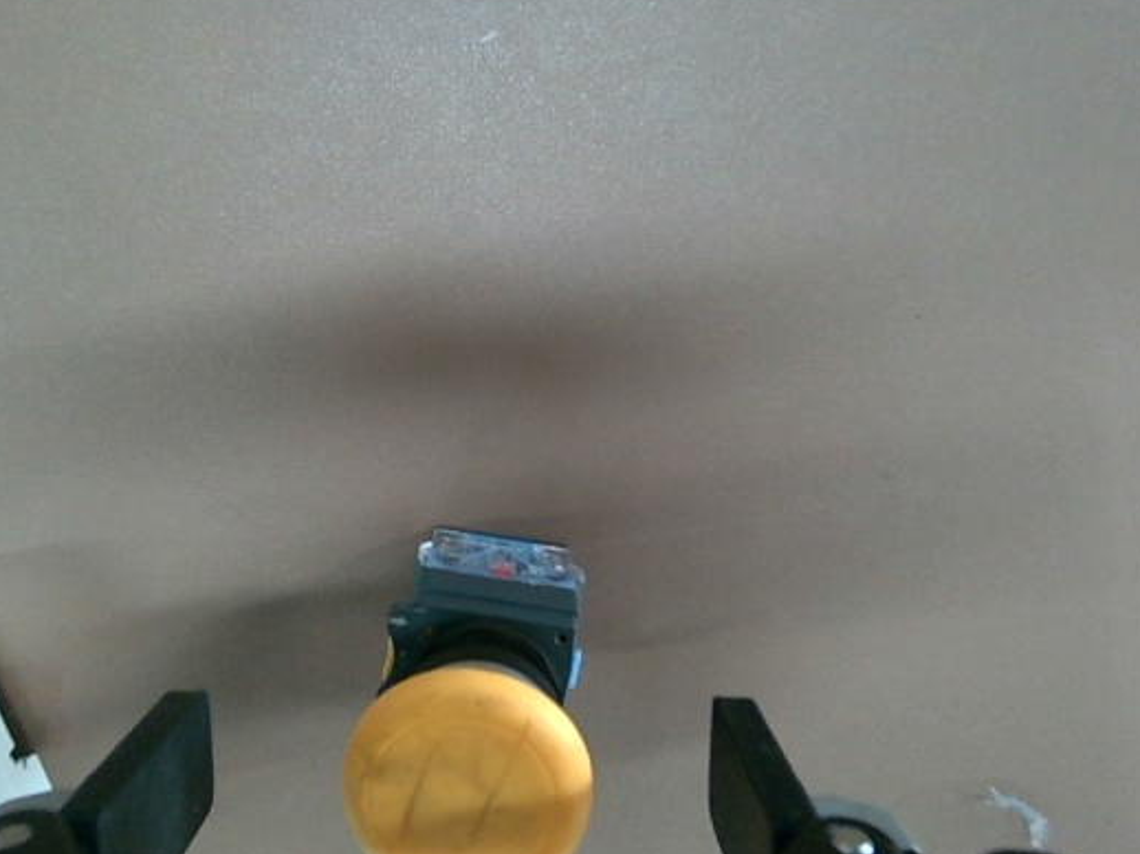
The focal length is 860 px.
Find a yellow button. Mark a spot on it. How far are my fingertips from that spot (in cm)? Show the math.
Where the fingertips would meet: pixel (468, 720), depth ≈ 16.4 cm
Yellow button: pixel (467, 771), depth ≈ 12.6 cm
Forward = object depth - fingertip depth = 12.6 - 16.4 = -3.8 cm
Right of the fingertips ≈ 0.2 cm
Down from the fingertips ≈ -0.6 cm
Straight-line distance = √(forward² + right² + down²) = √((-3.8)² + 0.2² + (-0.6)²) = 3.9 cm
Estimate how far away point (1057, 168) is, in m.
0.19
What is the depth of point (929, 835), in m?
0.22
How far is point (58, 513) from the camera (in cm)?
19.8
